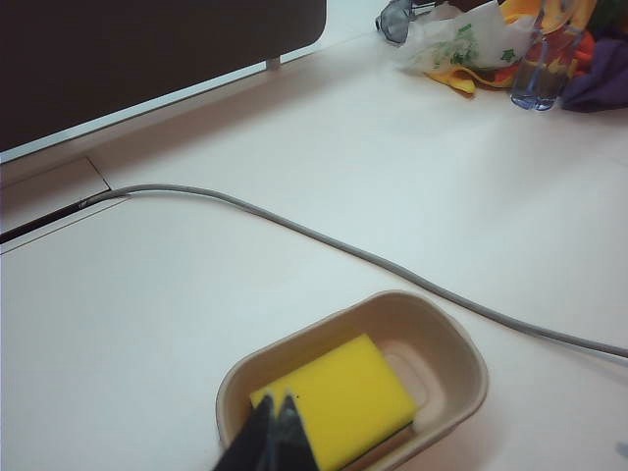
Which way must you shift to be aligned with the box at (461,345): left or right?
right
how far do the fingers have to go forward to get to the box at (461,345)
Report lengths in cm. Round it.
12
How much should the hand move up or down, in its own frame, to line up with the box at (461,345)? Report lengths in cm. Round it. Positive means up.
-5
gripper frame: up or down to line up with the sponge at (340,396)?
down
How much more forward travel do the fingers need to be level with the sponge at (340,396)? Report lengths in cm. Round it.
8
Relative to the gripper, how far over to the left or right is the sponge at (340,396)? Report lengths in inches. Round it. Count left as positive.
-1
